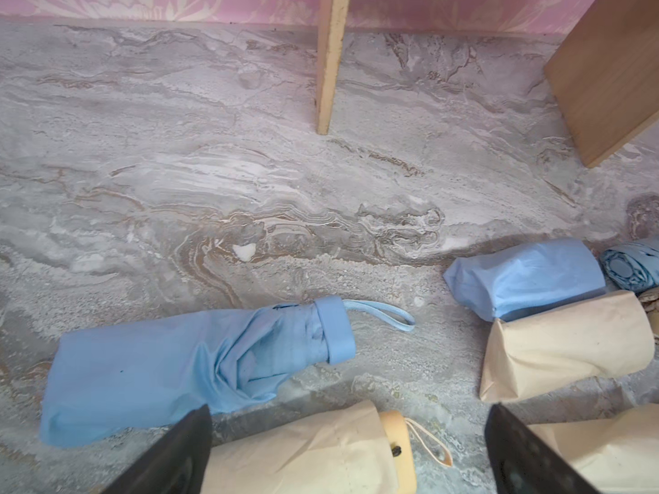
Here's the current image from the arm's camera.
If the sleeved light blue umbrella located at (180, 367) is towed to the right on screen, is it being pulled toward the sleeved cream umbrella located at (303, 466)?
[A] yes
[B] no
[A] yes
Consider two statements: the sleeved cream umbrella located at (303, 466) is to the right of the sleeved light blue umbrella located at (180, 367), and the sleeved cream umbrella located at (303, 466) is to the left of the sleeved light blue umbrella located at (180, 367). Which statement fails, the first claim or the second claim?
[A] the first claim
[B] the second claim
[B] the second claim
